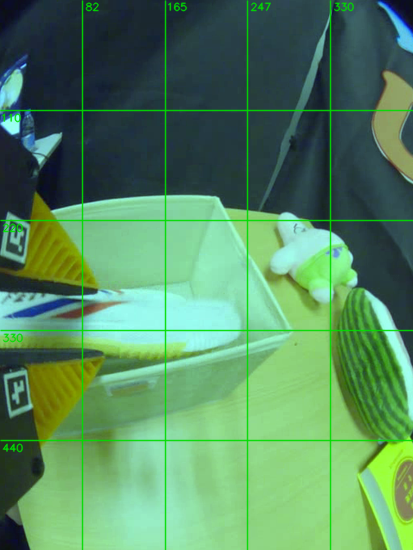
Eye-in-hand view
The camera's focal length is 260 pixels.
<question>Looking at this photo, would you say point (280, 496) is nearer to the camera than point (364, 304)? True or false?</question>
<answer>true</answer>
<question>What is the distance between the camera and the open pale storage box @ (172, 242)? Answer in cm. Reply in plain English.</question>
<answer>Roughly 34.4 centimeters from the viewpoint.</answer>
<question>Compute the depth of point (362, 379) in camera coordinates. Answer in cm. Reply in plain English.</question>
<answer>Close to 32.2 centimeters.</answer>
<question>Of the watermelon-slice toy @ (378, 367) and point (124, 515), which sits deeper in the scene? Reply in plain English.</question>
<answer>Probably the watermelon-slice toy @ (378, 367).</answer>
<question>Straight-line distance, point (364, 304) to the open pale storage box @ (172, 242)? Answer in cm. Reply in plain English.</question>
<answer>Around 36.9 centimeters, point to point.</answer>
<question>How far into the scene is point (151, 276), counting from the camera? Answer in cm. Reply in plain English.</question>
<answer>Roughly 37.8 centimeters from the viewpoint.</answer>
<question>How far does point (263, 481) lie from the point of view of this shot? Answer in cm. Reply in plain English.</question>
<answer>25.4 centimeters, roughly.</answer>
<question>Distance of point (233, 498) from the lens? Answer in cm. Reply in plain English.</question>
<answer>23.0 centimeters, roughly.</answer>
